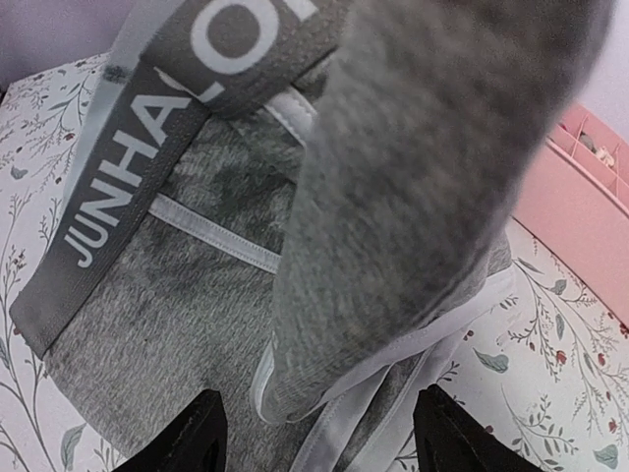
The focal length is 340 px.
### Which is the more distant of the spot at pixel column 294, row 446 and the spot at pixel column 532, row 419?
The spot at pixel column 532, row 419 is deeper.

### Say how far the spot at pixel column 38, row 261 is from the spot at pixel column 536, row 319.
I'd say 0.346 m.

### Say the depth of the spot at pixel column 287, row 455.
Roughly 0.128 m.

